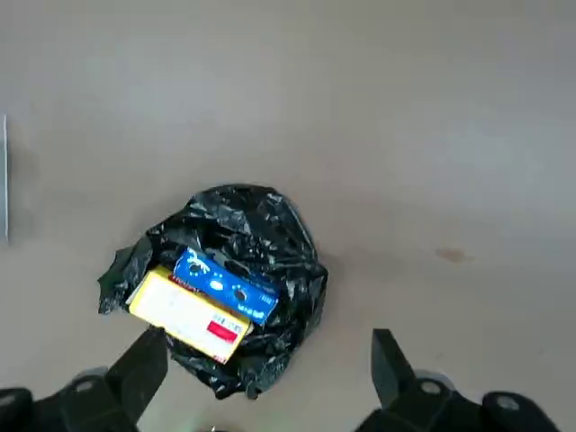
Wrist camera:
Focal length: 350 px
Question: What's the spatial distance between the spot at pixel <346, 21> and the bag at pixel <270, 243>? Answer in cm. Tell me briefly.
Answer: Around 37.5 cm, point to point.

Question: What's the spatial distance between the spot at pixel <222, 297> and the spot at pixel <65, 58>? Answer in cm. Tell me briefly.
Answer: Around 47.4 cm, point to point.

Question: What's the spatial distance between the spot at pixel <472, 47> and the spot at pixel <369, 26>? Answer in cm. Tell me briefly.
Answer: Around 17.1 cm, point to point.

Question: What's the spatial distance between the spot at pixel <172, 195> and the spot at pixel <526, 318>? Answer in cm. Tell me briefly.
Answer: Around 69.5 cm, point to point.

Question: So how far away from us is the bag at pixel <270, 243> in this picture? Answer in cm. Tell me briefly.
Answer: Around 52.6 cm.

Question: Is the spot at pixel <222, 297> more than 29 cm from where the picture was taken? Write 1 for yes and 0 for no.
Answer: 1

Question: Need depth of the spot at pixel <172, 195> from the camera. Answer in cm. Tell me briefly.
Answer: Roughly 61.4 cm from the viewpoint.

